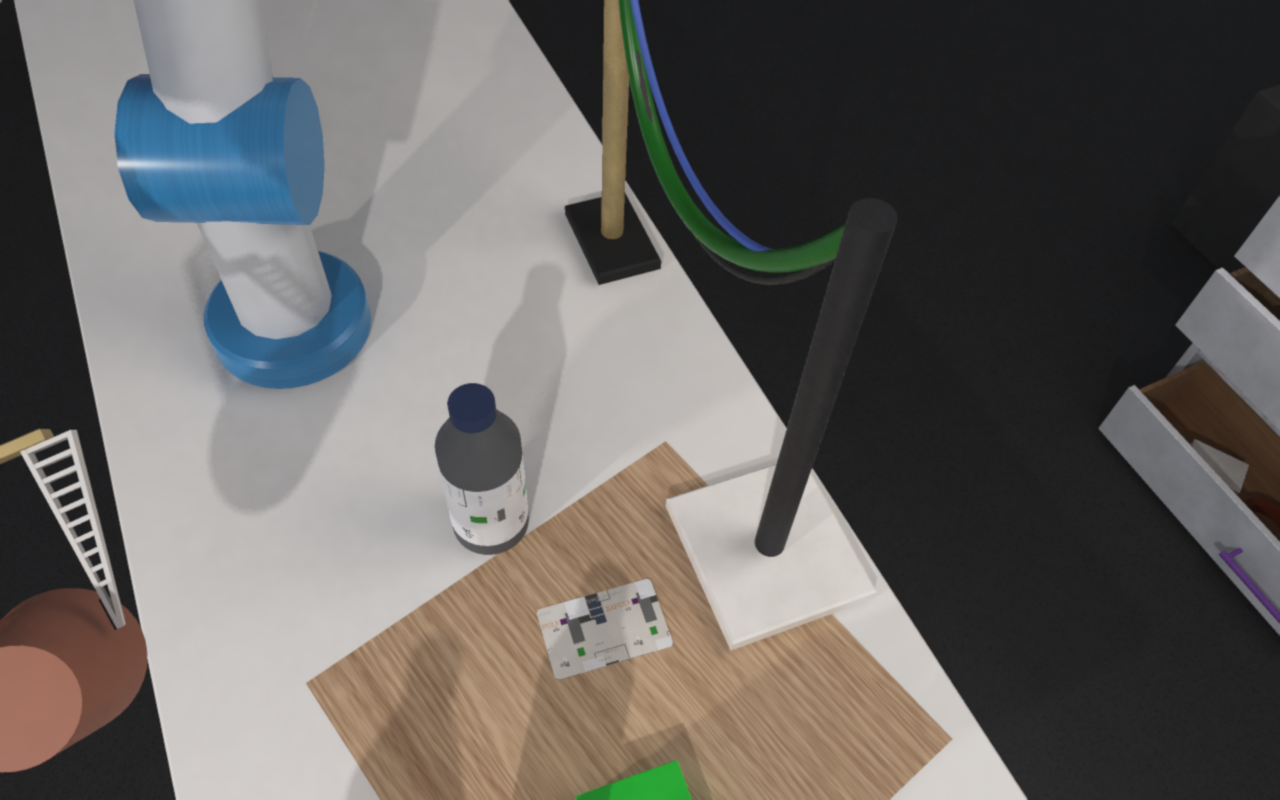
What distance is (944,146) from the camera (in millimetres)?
2172

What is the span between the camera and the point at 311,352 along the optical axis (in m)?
0.807

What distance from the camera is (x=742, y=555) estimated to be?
0.742 meters

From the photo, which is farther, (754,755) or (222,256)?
(222,256)

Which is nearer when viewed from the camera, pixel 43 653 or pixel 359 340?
pixel 43 653

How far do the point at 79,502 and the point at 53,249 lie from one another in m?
1.687

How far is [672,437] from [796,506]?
15.9cm

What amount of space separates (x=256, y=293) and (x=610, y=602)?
35.3 cm

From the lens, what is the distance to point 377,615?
720 millimetres

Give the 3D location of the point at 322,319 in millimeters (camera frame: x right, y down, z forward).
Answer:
(-258, -66, 827)

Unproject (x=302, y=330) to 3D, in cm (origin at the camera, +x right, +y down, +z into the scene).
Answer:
(-27.1, -5.6, 81.6)

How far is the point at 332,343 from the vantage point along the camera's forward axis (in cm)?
81.4

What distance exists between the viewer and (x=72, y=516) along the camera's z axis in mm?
1586

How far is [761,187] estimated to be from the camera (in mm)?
2076

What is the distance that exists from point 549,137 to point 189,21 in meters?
0.437

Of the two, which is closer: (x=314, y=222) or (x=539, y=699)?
(x=539, y=699)

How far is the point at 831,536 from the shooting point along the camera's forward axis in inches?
29.68
